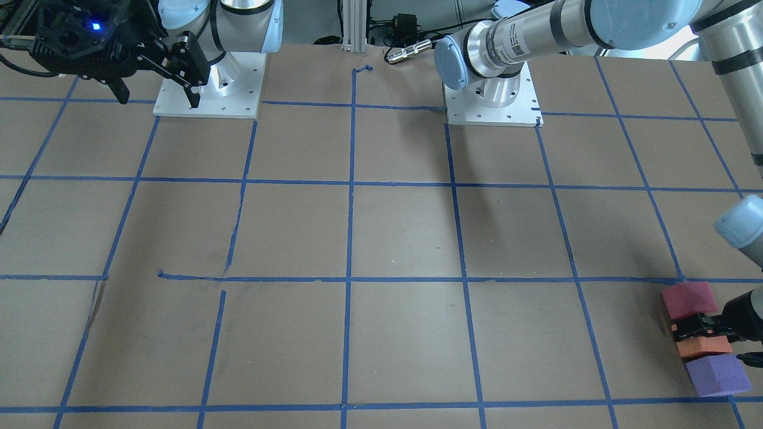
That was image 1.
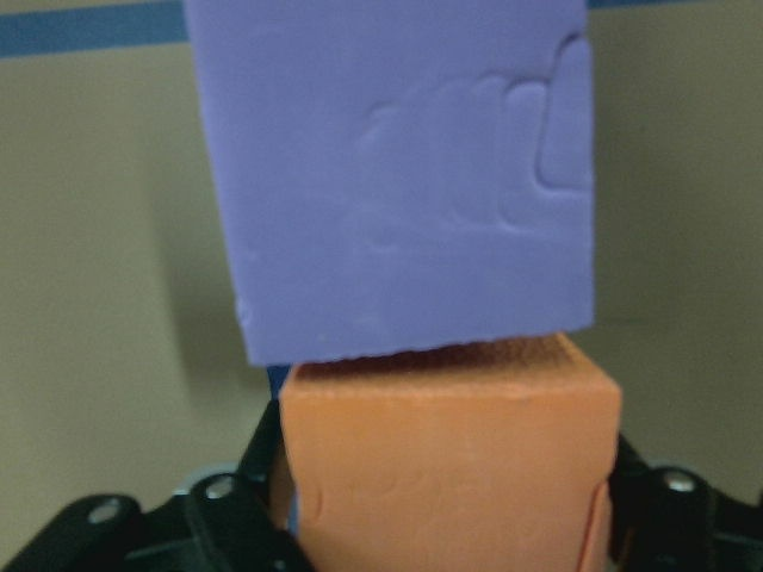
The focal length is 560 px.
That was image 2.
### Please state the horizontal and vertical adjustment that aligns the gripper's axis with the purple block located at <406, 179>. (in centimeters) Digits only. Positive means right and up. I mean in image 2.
-0.8, 6.9

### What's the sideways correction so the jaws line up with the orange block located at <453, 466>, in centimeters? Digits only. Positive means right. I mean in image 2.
0.1

